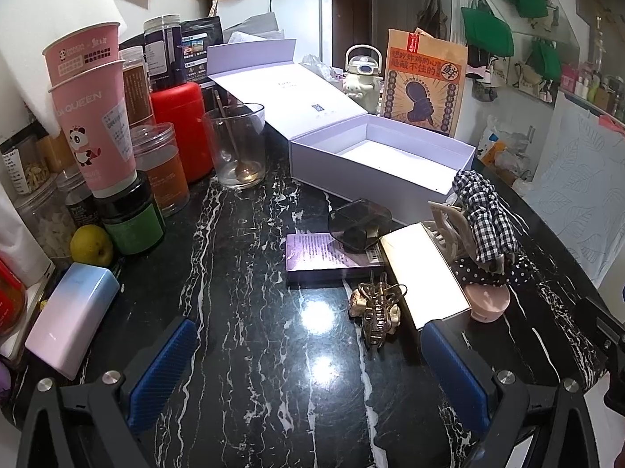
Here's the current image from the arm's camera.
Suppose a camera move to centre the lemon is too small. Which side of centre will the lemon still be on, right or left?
left
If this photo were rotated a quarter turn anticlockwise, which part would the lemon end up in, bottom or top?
bottom
